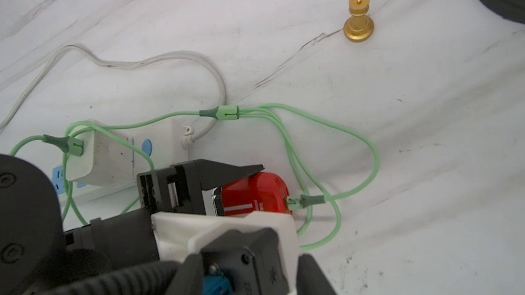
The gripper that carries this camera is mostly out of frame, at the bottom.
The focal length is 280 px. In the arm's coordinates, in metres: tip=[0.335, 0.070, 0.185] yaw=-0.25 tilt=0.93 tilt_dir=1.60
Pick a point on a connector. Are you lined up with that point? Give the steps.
Connector: pixel (306, 200)
Going straight down, the gripper lands at: (319, 258)
Gap right in the image ≈ -0.008 m
Gap up in the image ≈ 0.046 m
Image right, in the arm's axes = (cos(yaw), sin(yaw)) = (cos(-0.25), sin(-0.25)) = (0.969, -0.247)
Image up, in the arm's axes = (-sin(yaw), cos(yaw)) = (0.247, 0.969)
Move = gap right × image right + gap up × image up = -0.008 × (0.969, -0.247) + 0.046 × (0.247, 0.969) = (0.004, 0.047) m
New position = tip + move = (0.335, 0.070) + (0.004, 0.047) = (0.339, 0.117) m
Distance to move = √(0.004² + 0.047²) = 0.047 m
Lined up (within 0.02 m)? 0.047 ≥ 0.02, so no
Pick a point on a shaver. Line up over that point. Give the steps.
Shaver: pixel (254, 194)
Going straight down, the gripper lands at: (319, 258)
Gap right in the image ≈ -0.041 m
Gap up in the image ≈ 0.045 m
Image right, in the arm's axes = (cos(yaw), sin(yaw)) = (cos(-0.25), sin(-0.25)) = (0.969, -0.247)
Image up, in the arm's axes = (-sin(yaw), cos(yaw)) = (0.247, 0.969)
Move = gap right × image right + gap up × image up = -0.041 × (0.969, -0.247) + 0.045 × (0.247, 0.969) = (-0.029, 0.054) m
New position = tip + move = (0.335, 0.070) + (-0.029, 0.054) = (0.306, 0.124) m
Distance to move = √((-0.029)² + 0.054²) = 0.061 m
Lined up already (within 0.02 m)? 0.061 ≥ 0.02, so no
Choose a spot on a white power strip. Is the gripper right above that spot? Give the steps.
White power strip: pixel (164, 140)
Going straight down, the gripper lands at: (319, 258)
Gap right in the image ≈ -0.151 m
Gap up in the image ≈ 0.106 m
Image right, in the arm's axes = (cos(yaw), sin(yaw)) = (cos(-0.25), sin(-0.25)) = (0.969, -0.247)
Image up, in the arm's axes = (-sin(yaw), cos(yaw)) = (0.247, 0.969)
Move = gap right × image right + gap up × image up = -0.151 × (0.969, -0.247) + 0.106 × (0.247, 0.969) = (-0.120, 0.140) m
New position = tip + move = (0.335, 0.070) + (-0.120, 0.140) = (0.215, 0.210) m
Distance to move = √((-0.120)² + 0.140²) = 0.184 m
Lined up (within 0.02 m)? 0.184 ≥ 0.02, so no
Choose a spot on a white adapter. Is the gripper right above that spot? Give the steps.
White adapter: pixel (85, 156)
Going straight down, the gripper lands at: (319, 258)
Gap right in the image ≈ -0.192 m
Gap up in the image ≈ 0.077 m
Image right, in the arm's axes = (cos(yaw), sin(yaw)) = (cos(-0.25), sin(-0.25)) = (0.969, -0.247)
Image up, in the arm's axes = (-sin(yaw), cos(yaw)) = (0.247, 0.969)
Move = gap right × image right + gap up × image up = -0.192 × (0.969, -0.247) + 0.077 × (0.247, 0.969) = (-0.167, 0.122) m
New position = tip + move = (0.335, 0.070) + (-0.167, 0.122) = (0.168, 0.192) m
Distance to move = √((-0.167)² + 0.122²) = 0.207 m
Lined up (within 0.02 m)? 0.207 ≥ 0.02, so no
